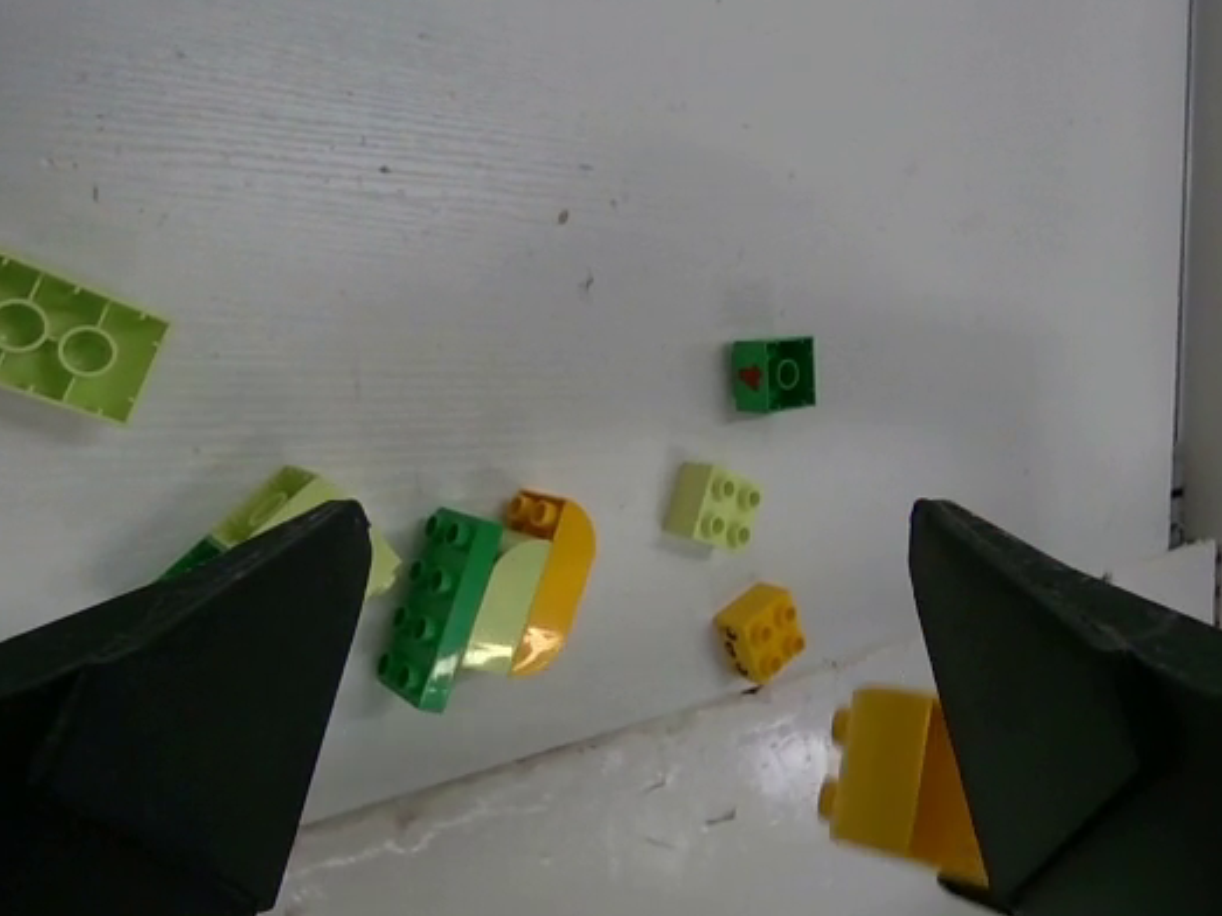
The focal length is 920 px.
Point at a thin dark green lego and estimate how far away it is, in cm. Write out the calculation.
Position in the image: (435, 618)
Edge pixels: (407, 699), (468, 517)
Size in the image = √((468 − 407)² + (699 − 517)²) = 192 px
True size ≈ 6.1 cm
Depth = focal length × true size / size in the image = 920 × 6.1 / 192 = 29.2 cm
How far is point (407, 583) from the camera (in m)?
0.313
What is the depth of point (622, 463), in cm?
37.1
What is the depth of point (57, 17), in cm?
24.1
